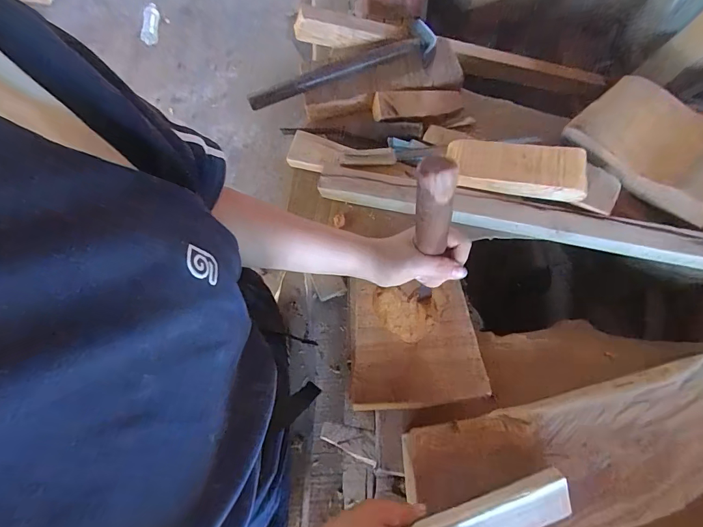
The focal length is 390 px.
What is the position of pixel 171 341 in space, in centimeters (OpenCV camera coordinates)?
(-8.9, 3.9, 20.6)

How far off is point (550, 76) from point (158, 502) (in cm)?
97.8

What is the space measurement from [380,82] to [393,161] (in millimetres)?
166

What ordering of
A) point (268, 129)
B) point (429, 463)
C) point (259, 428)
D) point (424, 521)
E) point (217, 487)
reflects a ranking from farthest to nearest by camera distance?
point (268, 129) → point (429, 463) → point (424, 521) → point (259, 428) → point (217, 487)

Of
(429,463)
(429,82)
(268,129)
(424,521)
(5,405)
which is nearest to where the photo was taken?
(5,405)

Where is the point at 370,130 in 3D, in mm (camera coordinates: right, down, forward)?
(33, -227, 648)

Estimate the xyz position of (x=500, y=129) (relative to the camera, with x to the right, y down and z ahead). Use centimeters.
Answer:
(25.5, -22.9, 63.2)

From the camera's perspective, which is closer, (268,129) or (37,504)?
(37,504)

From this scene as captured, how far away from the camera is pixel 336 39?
2.203 ft

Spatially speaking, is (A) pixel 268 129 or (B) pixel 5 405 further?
(A) pixel 268 129

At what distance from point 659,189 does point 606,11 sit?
768mm

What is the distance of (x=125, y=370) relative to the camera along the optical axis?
0.608 ft

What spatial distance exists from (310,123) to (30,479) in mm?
621

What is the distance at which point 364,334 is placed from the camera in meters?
0.488

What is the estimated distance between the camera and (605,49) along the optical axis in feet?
3.409

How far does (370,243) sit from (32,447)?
1.006 ft

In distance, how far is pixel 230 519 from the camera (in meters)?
0.233

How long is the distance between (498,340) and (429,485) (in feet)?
0.680

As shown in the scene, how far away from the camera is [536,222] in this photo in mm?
527

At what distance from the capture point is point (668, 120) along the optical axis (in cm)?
51.5

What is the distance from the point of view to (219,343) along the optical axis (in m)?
0.235

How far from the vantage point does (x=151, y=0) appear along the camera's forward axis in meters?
2.036

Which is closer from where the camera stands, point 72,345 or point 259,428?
point 72,345
